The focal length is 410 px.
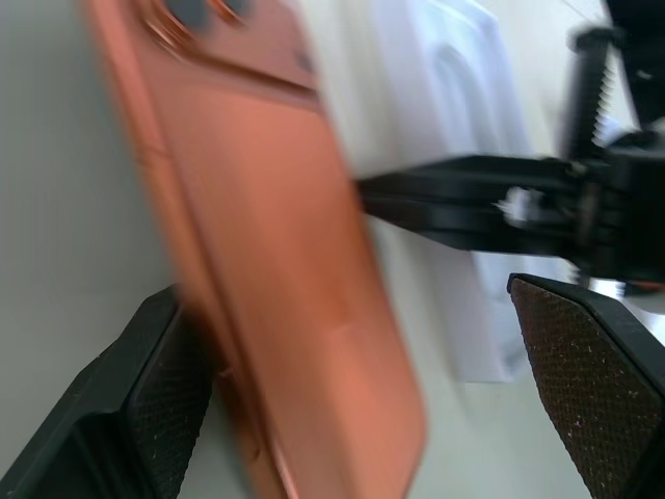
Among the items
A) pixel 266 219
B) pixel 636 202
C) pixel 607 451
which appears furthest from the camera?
pixel 636 202

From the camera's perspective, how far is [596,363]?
6.7 cm

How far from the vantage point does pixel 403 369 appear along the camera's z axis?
131 mm

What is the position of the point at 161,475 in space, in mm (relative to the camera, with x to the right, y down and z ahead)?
(-27, 36, 64)

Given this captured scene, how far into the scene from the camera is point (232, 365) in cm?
7.5

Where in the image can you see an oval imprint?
[458,103]

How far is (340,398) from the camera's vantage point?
10.4 centimetres

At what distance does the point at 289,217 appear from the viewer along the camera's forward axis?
104 mm

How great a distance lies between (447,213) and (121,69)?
0.355ft

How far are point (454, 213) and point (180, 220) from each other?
10.0cm

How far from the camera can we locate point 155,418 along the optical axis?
6.3 cm

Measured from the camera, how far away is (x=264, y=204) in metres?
0.096

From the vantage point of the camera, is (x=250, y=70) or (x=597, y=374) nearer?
(x=597, y=374)

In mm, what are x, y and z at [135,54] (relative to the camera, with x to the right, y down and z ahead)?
(-35, -35, 72)

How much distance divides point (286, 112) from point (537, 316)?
0.082 metres

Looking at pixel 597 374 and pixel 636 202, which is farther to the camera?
pixel 636 202

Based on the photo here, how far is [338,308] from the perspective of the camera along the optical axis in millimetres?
110

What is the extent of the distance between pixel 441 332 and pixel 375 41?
5.28 inches
